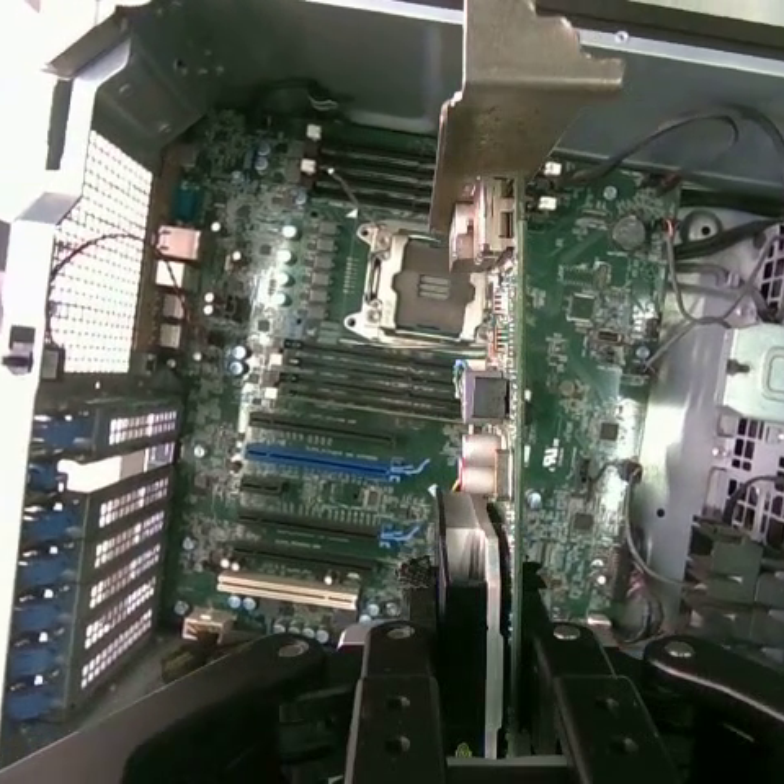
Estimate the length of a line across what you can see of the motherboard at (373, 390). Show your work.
True size ≈ 29.3 cm
Edge pixels: (173, 366), (640, 423)
Size in pixels = √((640 − 173)² + (423 − 366)²) = 470 px
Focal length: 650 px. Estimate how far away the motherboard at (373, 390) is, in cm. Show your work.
Depth = focal length × true size / size in pixels = 650 × 29.3 / 470 = 40.5 cm
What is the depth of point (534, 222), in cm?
39.6
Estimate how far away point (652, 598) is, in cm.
40.7
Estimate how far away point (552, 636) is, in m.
0.110
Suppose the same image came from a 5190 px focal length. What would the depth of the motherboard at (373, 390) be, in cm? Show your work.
Depth = focal length × true size / size in pixels = 5190 × 29.3 / 470 = 323.5 cm
